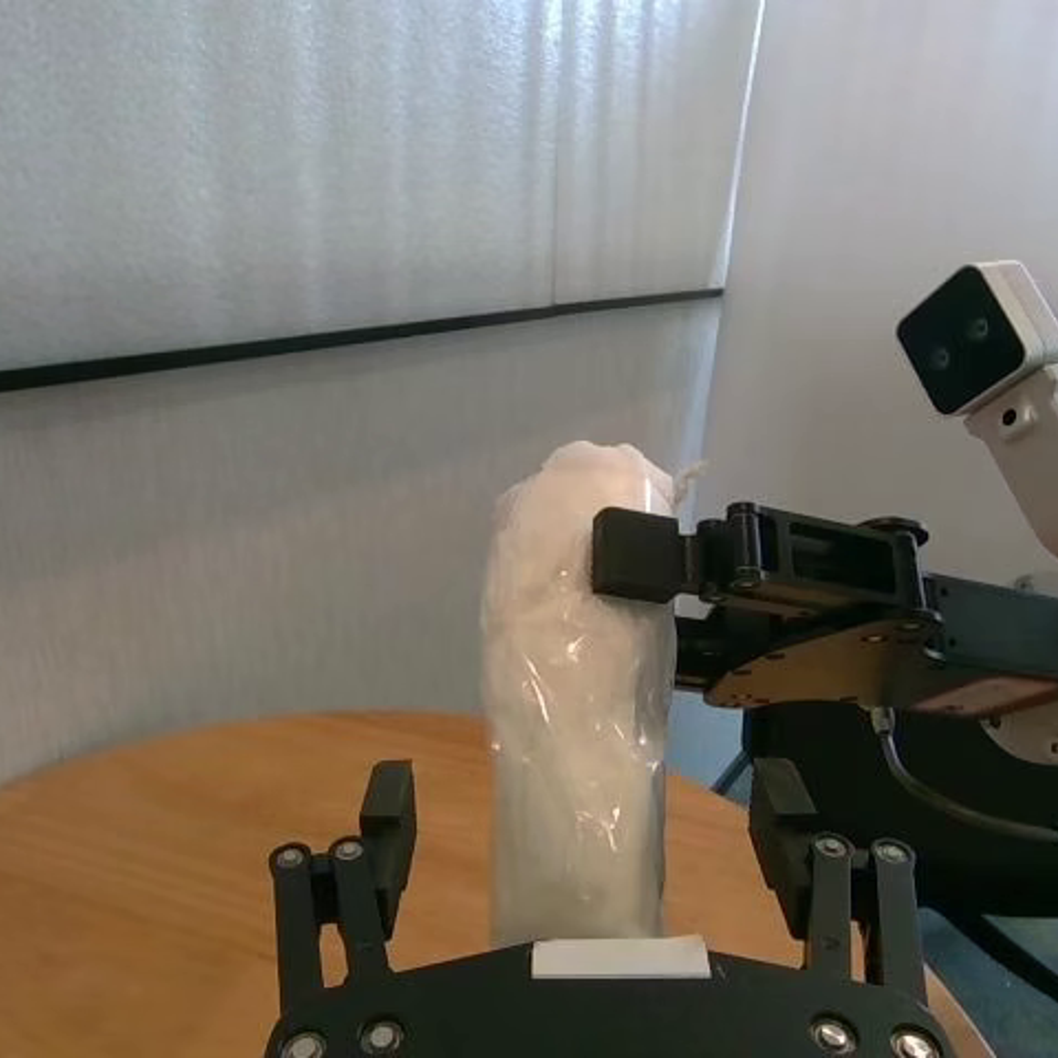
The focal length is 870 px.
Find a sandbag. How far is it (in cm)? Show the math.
Pixel: (580, 684)
Endpoints: (481, 693), (671, 693)
Size in pixels = 671 - 481 = 190 px
Actual size ≈ 4.2 cm
Depth = focal length * actual size / size in pixels = 870 * 4.2 / 190 = 19.2 cm
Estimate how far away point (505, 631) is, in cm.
19.0
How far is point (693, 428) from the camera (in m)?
1.29
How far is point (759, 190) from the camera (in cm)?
118.5
